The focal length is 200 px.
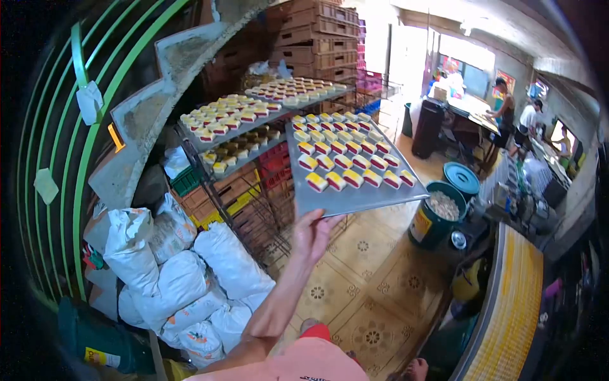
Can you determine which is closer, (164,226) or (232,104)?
(232,104)

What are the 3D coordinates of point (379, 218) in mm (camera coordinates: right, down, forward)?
(651, 267, 1815)

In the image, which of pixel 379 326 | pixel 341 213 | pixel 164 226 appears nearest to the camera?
pixel 341 213

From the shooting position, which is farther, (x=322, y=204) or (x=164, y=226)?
(x=164, y=226)

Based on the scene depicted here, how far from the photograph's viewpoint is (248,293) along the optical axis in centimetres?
107.2

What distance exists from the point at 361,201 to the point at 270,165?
3.229 ft

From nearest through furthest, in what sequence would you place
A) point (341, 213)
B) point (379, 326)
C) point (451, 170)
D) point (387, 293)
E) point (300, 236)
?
point (300, 236), point (341, 213), point (379, 326), point (387, 293), point (451, 170)

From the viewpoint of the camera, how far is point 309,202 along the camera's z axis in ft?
1.385

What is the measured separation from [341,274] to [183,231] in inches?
47.55

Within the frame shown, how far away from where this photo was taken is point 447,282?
115.5cm

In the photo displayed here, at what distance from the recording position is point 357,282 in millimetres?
1422

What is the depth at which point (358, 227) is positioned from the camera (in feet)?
5.808

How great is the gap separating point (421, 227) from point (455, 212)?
0.343 metres

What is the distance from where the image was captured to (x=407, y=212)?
180.9 centimetres

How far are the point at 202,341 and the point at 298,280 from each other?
110.8cm

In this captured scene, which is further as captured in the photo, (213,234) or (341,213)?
(213,234)

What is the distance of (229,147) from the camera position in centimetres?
65.6

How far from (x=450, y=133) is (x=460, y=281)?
217.9cm

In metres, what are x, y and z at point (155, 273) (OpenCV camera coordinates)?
(-0.840, 0.441, 0.722)

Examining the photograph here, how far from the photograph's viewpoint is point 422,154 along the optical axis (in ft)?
7.617

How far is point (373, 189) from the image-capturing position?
0.441 metres

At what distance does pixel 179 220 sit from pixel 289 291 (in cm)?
89.9

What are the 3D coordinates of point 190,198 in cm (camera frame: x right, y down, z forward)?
(-66.9, 4.1, 91.7)
